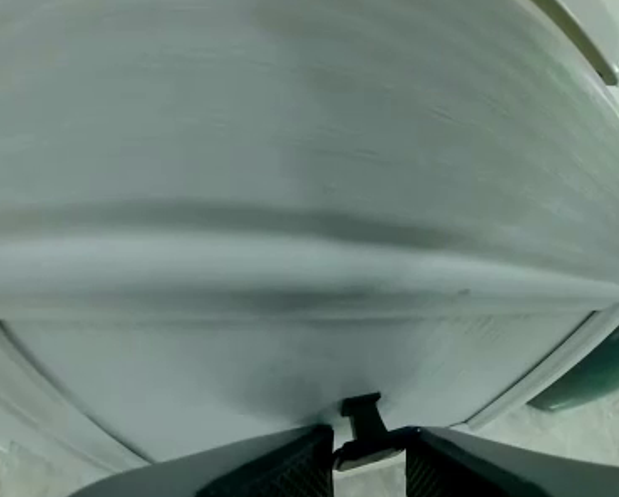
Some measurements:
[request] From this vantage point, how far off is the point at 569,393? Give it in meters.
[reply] It's roughly 0.414 m from the lens.
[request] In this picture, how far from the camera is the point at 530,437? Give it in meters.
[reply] 0.440 m, roughly.
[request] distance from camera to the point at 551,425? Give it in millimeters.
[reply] Depth: 459 mm.
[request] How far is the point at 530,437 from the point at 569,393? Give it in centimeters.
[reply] Approximately 18.8 cm.
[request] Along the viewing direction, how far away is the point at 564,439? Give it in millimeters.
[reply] The camera is 414 mm from the point at 564,439.
